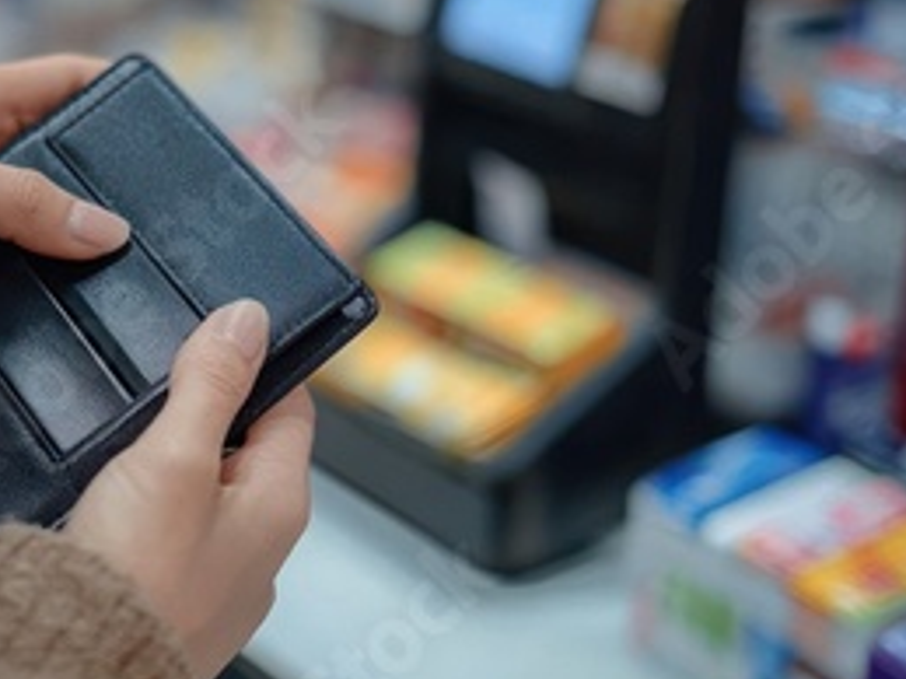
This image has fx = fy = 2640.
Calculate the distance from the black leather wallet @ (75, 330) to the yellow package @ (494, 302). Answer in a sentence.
From the black leather wallet @ (75, 330) to the yellow package @ (494, 302) it is 0.271 m.
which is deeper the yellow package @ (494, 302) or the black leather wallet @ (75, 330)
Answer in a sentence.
From the camera's viewpoint, the farther of the yellow package @ (494, 302) and the black leather wallet @ (75, 330) is the yellow package.
